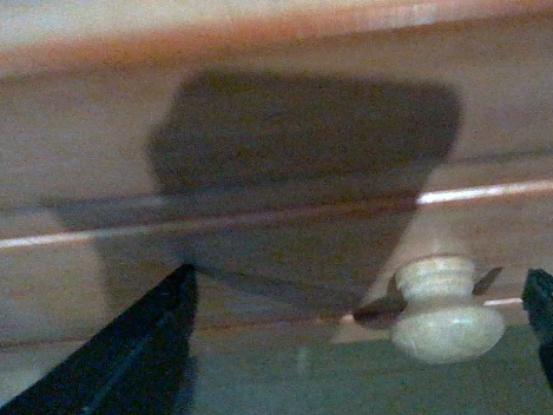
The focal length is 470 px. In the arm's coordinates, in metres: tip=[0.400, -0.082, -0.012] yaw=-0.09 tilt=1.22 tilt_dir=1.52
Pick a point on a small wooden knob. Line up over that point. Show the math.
Small wooden knob: pixel (442, 327)
Going straight down, the gripper lands at: (356, 284)
Gap right in the image ≈ 0.016 m
Gap up in the image ≈ -0.012 m
Image right, in the arm's axes = (cos(yaw), sin(yaw)) = (cos(-0.09), sin(-0.09)) = (0.996, -0.090)
Image up, in the arm's axes = (-sin(yaw), cos(yaw)) = (0.090, 0.996)
Move = gap right × image right + gap up × image up = 0.016 × (0.996, -0.090) + (-0.012) × (0.090, 0.996) = (0.015, -0.013) m
New position = tip + move = (0.400, -0.082) + (0.015, -0.013) = (0.415, -0.095) m
Distance to move = √(0.015² + (-0.013)²) = 0.01985 m
Lined up to begin with (within 0.02 m)? 0.01985 < 0.02, so yes
